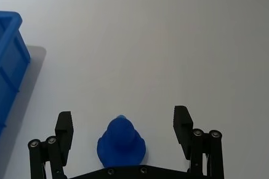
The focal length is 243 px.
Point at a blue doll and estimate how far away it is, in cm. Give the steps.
Position in the image: (121, 141)
Endpoints: (97, 142), (143, 138)
Size in pixels = √((143 - 97)² + (142 - 138)²) = 46 px
Actual size ≈ 4.5 cm
Depth = focal length × actual size / size in pixels = 243 × 4.5 / 46 = 23.8 cm
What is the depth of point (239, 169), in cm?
23.4
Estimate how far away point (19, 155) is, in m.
0.25
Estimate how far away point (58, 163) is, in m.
0.14
